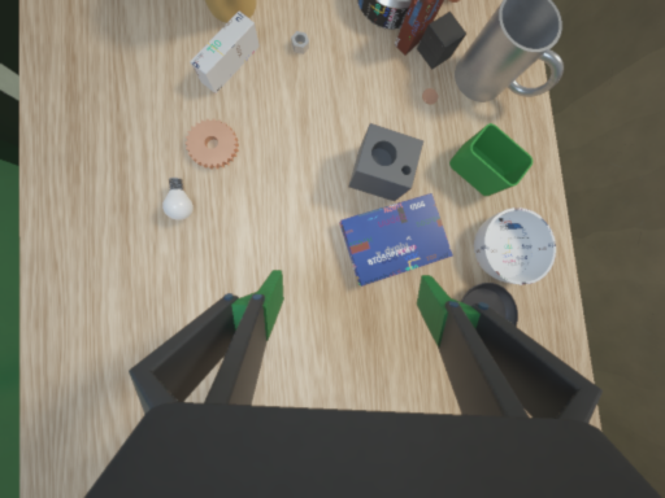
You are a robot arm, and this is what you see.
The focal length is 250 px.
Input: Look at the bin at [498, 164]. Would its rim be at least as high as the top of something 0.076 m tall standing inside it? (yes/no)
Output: no
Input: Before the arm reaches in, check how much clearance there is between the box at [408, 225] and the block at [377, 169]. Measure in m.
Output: 0.005
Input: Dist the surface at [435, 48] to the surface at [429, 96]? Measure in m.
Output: 0.051
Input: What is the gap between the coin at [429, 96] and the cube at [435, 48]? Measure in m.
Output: 0.027
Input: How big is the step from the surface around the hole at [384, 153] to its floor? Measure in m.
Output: 0.017
